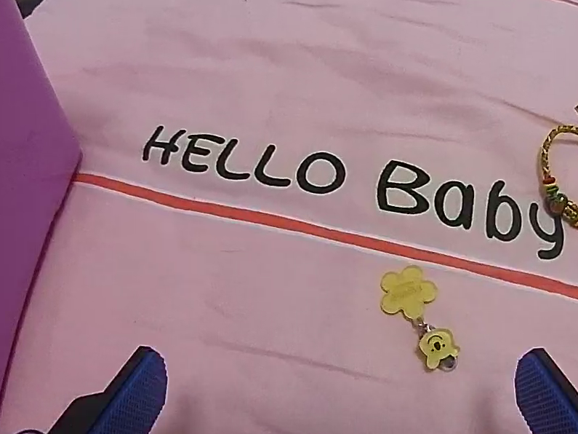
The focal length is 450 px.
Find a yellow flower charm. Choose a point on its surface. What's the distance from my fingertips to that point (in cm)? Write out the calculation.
Where the fingertips would meet: at (342, 344), depth ≈ 13.1 cm
Yellow flower charm: at (408, 290), depth ≈ 16.1 cm
Ahead = object depth - fingertip depth = 16.1 - 13.1 = 3.0 cm
Right of the fingertips ≈ 2.4 cm
Down from the fingertips ≈ -1.2 cm
Straight-line distance = √(ahead² + right² + down²) = √(3.0² + 2.4² + (-1.2)²) = 4.0 cm
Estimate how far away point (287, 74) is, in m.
0.226
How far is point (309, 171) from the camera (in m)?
0.191
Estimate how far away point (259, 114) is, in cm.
21.1
